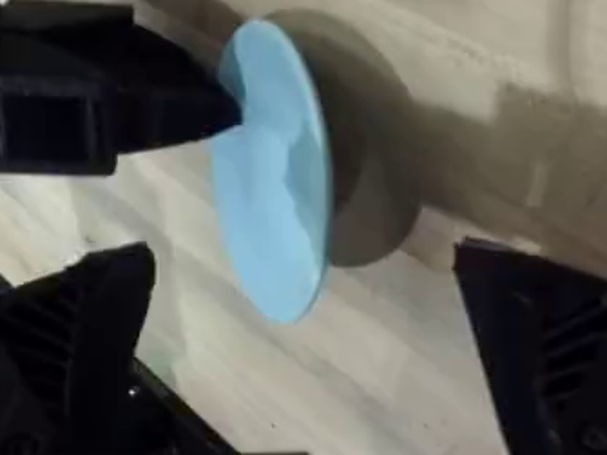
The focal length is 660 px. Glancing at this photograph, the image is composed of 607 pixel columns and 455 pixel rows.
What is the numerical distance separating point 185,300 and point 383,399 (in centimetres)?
14.7

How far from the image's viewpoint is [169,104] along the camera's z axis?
24.7cm

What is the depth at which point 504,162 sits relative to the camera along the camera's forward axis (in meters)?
0.214

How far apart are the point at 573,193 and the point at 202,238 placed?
21.1cm

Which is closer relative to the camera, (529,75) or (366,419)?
(529,75)

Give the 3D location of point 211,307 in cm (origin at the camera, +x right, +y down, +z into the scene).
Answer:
(-5.4, 4.7, 39.0)

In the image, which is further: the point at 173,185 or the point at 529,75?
the point at 173,185

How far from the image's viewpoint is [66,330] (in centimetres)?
15.9

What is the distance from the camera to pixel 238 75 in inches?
10.30

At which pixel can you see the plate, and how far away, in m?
(272, 164), 0.257 m

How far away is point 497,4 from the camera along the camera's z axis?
192mm

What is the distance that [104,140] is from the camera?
23.3 cm

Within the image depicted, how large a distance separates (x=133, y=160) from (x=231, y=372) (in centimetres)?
14.2

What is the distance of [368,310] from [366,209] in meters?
0.052

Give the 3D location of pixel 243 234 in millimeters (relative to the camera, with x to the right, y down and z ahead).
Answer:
(-26, 3, 290)

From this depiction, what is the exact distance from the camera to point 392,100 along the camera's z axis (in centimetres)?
23.3

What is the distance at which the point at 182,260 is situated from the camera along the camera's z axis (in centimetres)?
38.7

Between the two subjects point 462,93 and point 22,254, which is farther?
point 22,254
